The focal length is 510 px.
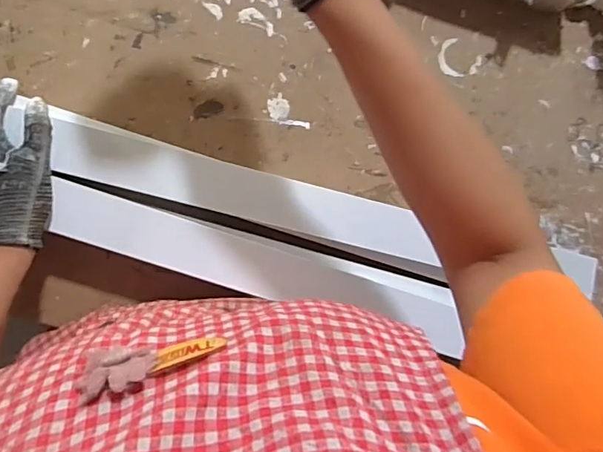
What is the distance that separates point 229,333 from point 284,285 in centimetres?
25.0

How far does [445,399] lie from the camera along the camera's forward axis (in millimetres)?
251

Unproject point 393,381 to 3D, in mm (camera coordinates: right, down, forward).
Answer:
(42, 70, 254)

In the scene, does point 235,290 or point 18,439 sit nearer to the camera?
point 18,439

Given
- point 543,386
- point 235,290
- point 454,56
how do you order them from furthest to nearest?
point 454,56
point 235,290
point 543,386

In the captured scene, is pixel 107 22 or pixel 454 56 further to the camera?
pixel 454 56

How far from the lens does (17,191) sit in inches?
17.09

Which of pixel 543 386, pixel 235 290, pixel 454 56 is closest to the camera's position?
pixel 543 386

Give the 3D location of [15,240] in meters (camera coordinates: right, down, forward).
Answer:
(-0.244, 0.010, 0.431)

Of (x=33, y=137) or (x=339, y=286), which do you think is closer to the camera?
(x=33, y=137)

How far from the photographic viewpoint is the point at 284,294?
0.520 meters

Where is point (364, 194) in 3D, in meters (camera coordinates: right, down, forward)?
(0.071, -0.039, 0.579)

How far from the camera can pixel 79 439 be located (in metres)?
0.219

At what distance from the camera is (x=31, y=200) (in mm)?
440

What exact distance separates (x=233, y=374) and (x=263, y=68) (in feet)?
1.292

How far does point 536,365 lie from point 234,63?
41.1cm

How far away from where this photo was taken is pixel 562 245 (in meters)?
0.633

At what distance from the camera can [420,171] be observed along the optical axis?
1.174 ft

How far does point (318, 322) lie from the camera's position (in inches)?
10.97

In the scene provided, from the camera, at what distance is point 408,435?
23.3cm

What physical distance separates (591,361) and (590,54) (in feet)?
1.584

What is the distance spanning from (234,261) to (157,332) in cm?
23.5

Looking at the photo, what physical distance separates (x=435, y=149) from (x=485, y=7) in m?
0.345
